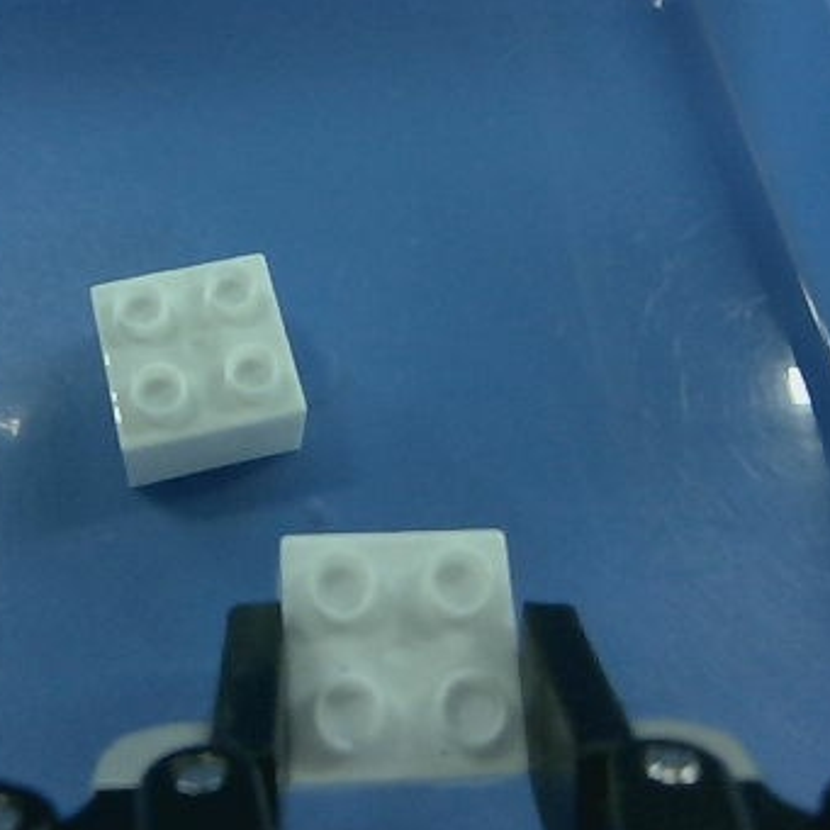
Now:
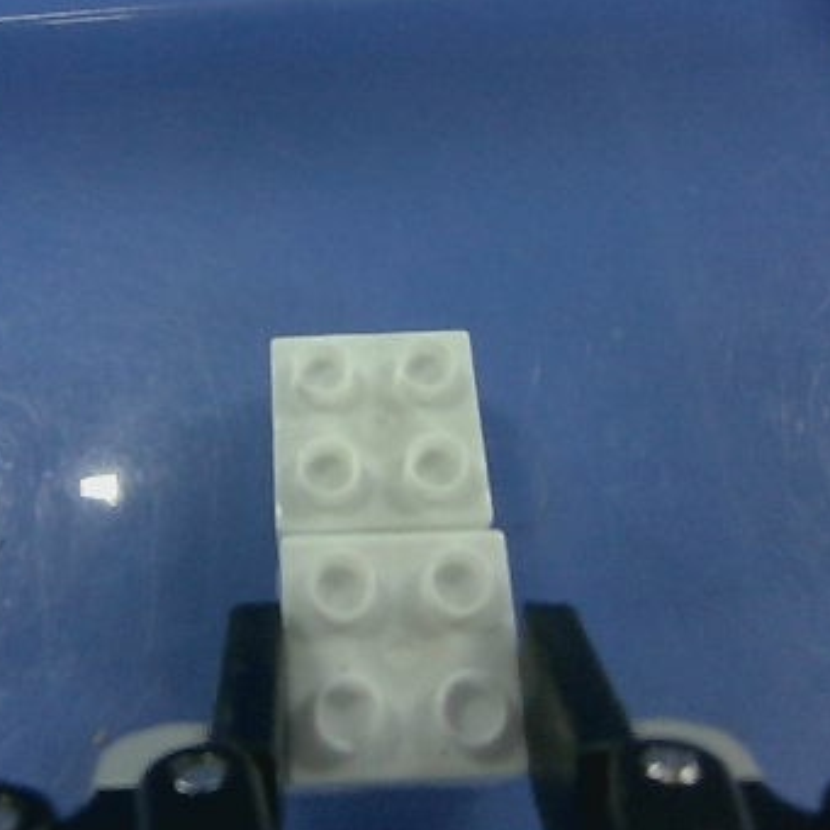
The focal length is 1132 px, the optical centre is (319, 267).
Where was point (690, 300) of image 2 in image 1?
[484, 220]
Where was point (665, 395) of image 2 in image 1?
[455, 301]
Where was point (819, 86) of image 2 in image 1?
[615, 37]
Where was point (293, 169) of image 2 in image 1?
[141, 95]
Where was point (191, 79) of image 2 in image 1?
[51, 9]
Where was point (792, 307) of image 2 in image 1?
[571, 229]
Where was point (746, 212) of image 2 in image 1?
[540, 146]
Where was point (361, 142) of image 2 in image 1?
[204, 73]
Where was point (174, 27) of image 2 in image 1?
out of view
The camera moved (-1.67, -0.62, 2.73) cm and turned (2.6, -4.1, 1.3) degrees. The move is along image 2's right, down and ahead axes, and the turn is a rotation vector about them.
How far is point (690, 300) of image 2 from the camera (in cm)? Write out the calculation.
In image 1: (484, 220)
Lens distortion: small
With the camera's turn undone = (484, 220) rotated by (-2.6, 4.1, -1.3) degrees = (567, 266)
Shift in x = 567 - 690 = -123 px
Pixels from centre = 567 - 319 = 248 px
Depth = (focal length * move right - pixels from centre * move ahead) / shift = (1132 * (-1.67) - 248 * 2.73) / (-123) = (-1890.44 - 677.04) / (-123) = -2567.48 / (-123) = 20.9 cm
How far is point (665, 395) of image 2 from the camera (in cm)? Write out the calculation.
In image 1: (455, 301)
Lens distortion: small
With the camera's turn undone = (455, 301) rotated by (-2.6, 4.1, -1.3) degrees = (540, 349)
Shift in x = 540 - 665 = -125 px
Pixels from centre = 540 - 319 = 221 px
Depth = (focal length * move right - pixels from centre * move ahead) / shift = (1132 * (-1.67) - 221 * 2.73) / (-125) = (-1890.44 - 603.33) / (-125) = -2493.77 / (-125) = 20.0 cm
